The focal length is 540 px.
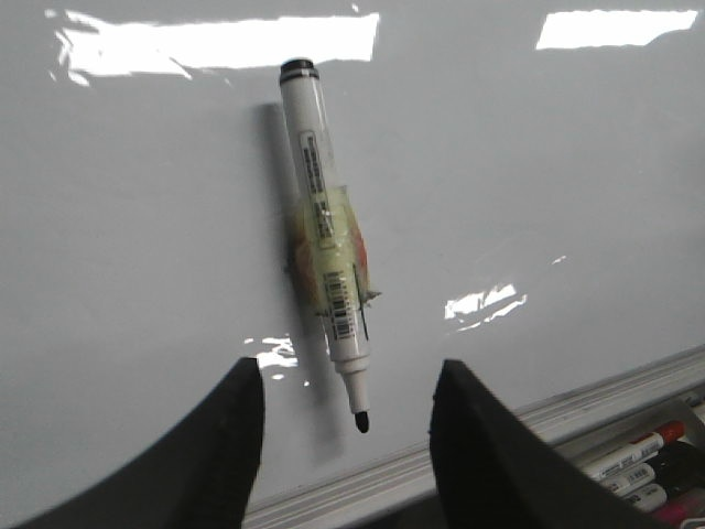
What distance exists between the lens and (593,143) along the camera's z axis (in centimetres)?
29.7

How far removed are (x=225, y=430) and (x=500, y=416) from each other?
1.75 inches

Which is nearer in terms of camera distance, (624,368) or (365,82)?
(365,82)

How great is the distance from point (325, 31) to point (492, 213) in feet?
0.370

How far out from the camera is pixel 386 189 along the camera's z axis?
23.5 centimetres

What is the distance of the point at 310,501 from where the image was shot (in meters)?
0.204

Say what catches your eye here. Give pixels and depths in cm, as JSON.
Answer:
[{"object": "uncapped marker", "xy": [327, 258], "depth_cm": 19.1}]

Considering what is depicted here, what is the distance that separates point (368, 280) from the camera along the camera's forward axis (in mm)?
219

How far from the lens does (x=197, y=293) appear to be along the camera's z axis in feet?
0.633

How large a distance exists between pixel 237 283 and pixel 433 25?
0.154 meters

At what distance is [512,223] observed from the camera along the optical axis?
265 millimetres

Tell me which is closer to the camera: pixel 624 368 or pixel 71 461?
pixel 71 461

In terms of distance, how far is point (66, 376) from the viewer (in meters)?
0.174

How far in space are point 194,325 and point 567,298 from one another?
0.602ft

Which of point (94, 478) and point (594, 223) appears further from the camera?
point (594, 223)

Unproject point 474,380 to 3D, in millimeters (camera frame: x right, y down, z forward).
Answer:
(23, 26, 104)

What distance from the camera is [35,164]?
0.178 metres

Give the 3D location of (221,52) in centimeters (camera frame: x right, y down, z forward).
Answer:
(-5.0, -7.3, 21.0)
